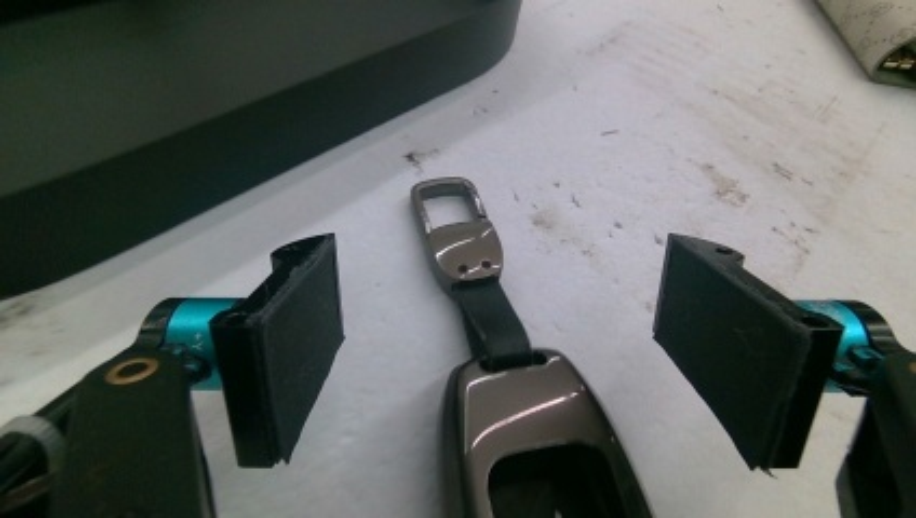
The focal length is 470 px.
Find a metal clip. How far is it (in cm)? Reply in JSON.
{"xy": [465, 247], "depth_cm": 13.5}
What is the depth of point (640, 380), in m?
0.125
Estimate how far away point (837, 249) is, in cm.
16.3
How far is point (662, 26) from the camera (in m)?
0.264
